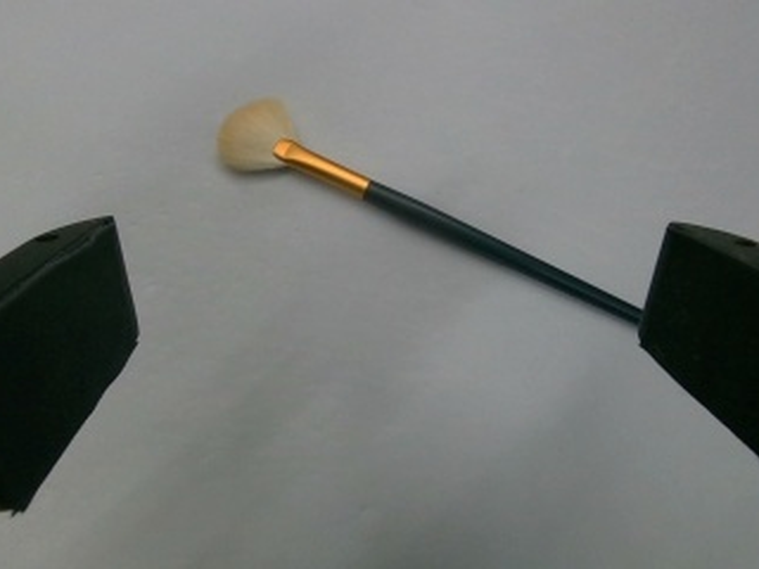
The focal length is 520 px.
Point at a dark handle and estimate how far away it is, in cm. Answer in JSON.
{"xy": [397, 205], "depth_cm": 17.6}
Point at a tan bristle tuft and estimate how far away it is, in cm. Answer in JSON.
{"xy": [259, 124], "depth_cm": 18.3}
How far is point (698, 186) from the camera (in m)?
0.185
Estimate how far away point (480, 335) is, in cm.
16.8
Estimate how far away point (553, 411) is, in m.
0.162
